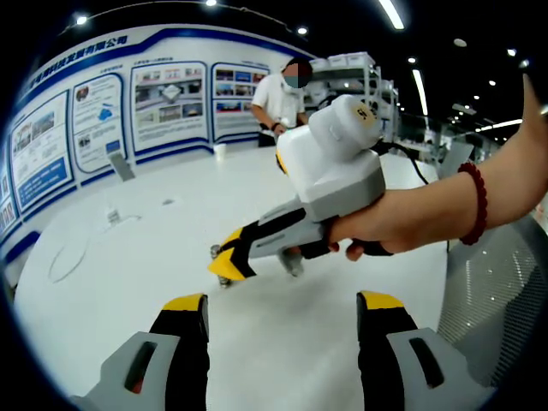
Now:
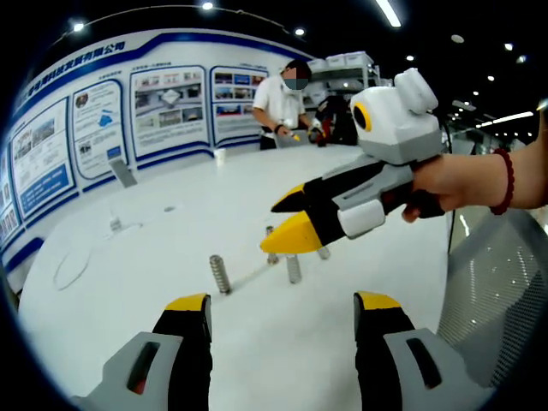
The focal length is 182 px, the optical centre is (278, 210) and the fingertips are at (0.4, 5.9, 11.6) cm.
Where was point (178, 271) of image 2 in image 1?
[176, 263]
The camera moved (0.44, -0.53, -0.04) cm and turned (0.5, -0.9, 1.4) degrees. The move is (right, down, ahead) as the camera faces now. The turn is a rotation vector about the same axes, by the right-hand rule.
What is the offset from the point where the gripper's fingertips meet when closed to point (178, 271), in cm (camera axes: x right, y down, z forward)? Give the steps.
In image 1: (176, 263)
Lens distortion: too large to triangulate
Estimated depth ≈ 24.0 cm
Right of the camera ≈ -15.6 cm
Down from the camera ≈ 9.4 cm
From the fingertips = (right, down, depth) - fingertips = (-15.6, 9.4, 24.0) - (0.4, 5.9, 11.6) = (-16.0, 3.5, 12.4) cm
If I closed now, would that point be between the fingertips? no
